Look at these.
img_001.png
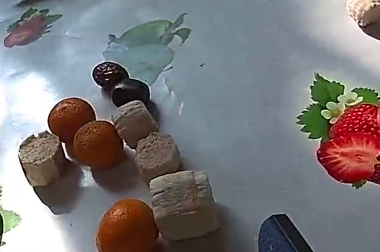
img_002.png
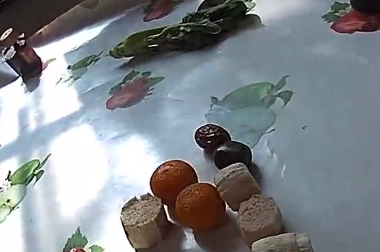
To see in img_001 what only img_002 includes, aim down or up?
Up
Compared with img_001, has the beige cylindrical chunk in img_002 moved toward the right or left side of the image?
Right
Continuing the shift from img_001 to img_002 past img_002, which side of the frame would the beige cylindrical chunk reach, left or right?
Right
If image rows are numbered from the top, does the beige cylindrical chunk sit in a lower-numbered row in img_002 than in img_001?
No
